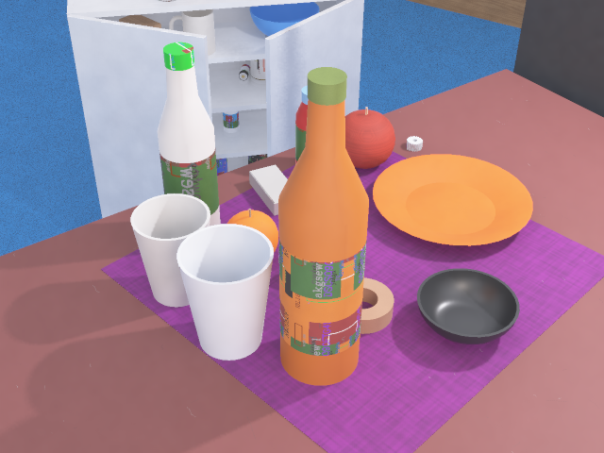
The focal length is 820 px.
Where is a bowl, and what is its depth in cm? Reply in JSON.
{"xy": [467, 306], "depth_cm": 85.3}
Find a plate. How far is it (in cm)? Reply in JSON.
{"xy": [452, 199], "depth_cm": 100.5}
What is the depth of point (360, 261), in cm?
70.3
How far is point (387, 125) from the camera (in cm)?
103.2
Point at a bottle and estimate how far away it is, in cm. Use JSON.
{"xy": [187, 133], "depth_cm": 84.5}
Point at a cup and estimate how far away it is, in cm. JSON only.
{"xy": [163, 252], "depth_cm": 79.8}
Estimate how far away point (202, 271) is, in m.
0.80
